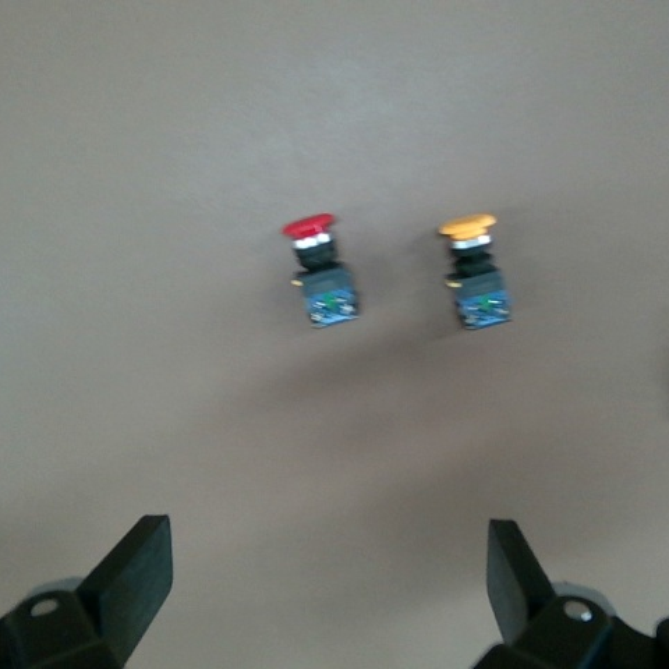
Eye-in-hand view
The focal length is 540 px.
If the arm must approach the red-capped button at x=312, y=226 from the side without crossing over the yellow cap at x=464, y=229 in the image, should it come from the left or right?
Left
If I exchange the positions of the yellow cap at x=464, y=229 and the red-capped button at x=312, y=226, which way does the red-capped button at x=312, y=226 travel in this photo, left or right?
Right
